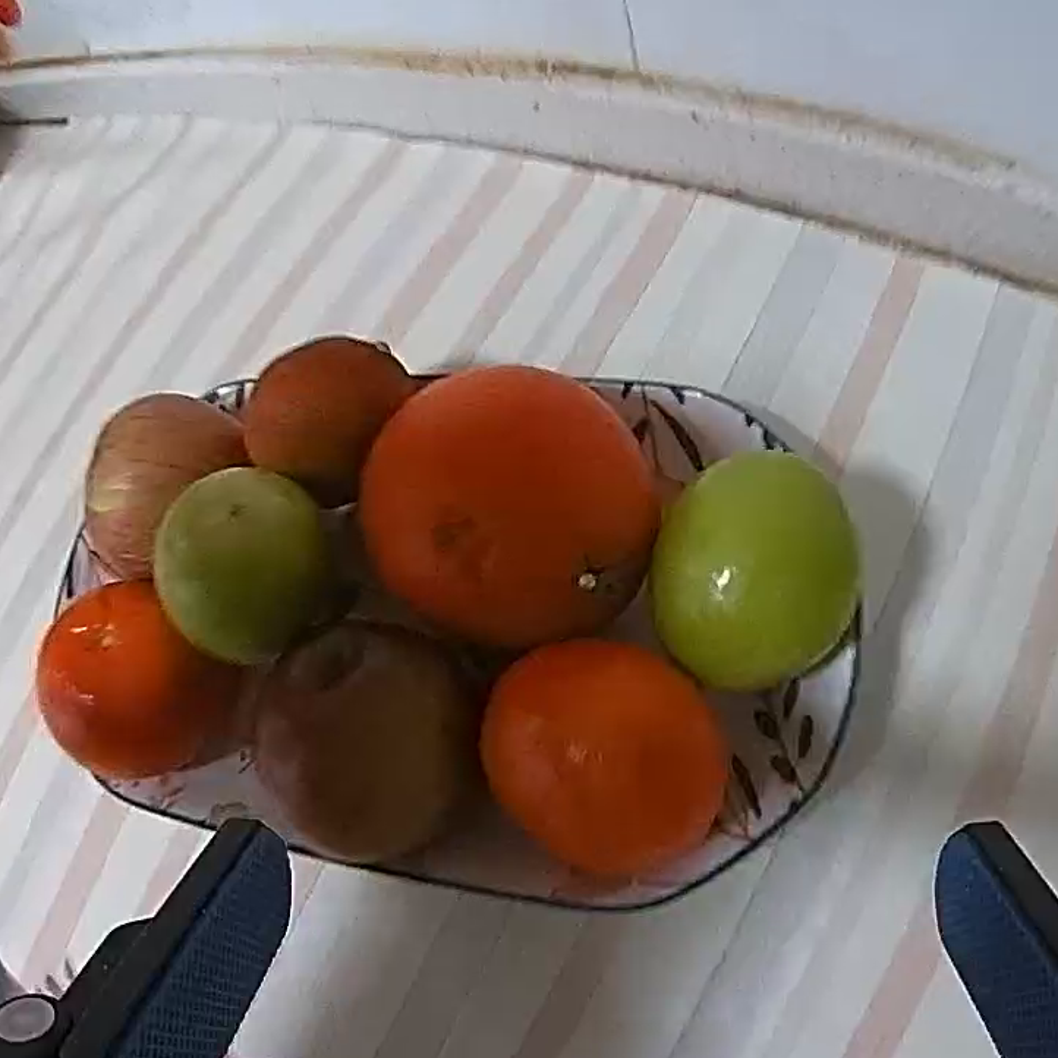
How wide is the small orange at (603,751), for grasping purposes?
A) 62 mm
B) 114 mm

A

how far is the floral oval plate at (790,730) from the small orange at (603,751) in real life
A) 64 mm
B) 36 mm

A

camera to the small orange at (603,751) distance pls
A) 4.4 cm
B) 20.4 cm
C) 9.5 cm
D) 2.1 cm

B

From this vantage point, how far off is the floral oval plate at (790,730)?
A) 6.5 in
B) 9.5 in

B

